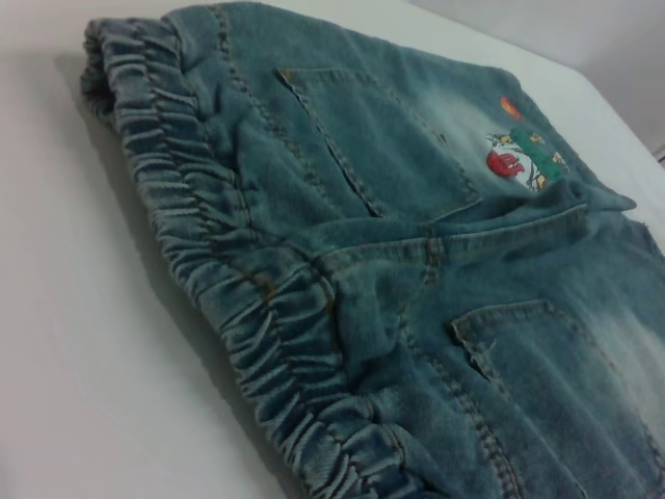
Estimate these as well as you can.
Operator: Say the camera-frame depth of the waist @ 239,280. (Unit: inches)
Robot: 9.0 inches
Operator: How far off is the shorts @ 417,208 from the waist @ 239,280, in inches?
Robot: 7.8 inches
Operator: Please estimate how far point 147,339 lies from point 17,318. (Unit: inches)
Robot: 1.6 inches
